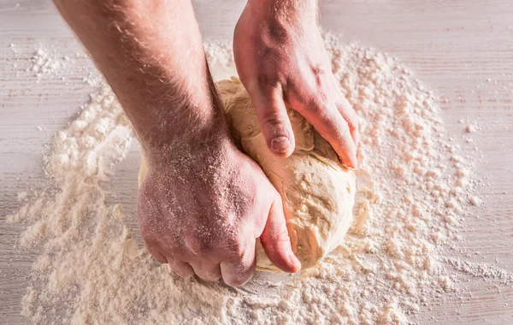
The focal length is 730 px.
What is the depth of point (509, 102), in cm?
83.2
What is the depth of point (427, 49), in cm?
87.2
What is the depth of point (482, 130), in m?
0.81
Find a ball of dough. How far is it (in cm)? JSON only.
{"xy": [294, 179], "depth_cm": 67.4}
